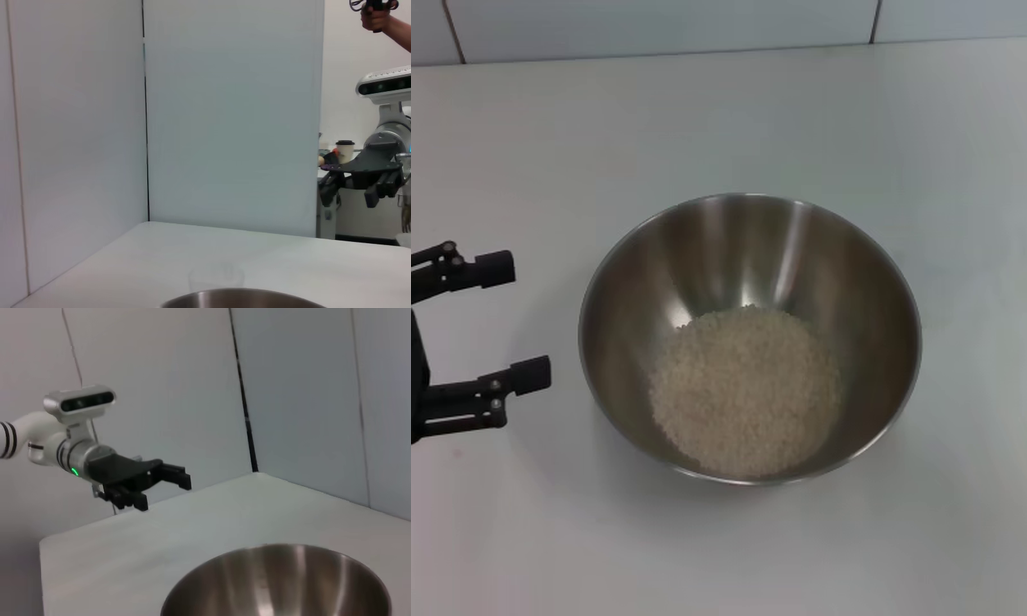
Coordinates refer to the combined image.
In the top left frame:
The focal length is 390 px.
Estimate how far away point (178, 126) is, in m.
0.937
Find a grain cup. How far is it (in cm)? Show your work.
Position in the image: (216, 277)
Edge pixels: (189, 278), (244, 272)
Size in the image = sqrt((244 - 189)^2 + (278 - 272)^2) = 55 px
Real size ≈ 9.5 cm
Distance = focal length * real size / size in the image = 390 * 9.5 / 55 = 67.4 cm
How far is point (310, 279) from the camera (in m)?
0.651
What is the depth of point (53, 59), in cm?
63.2
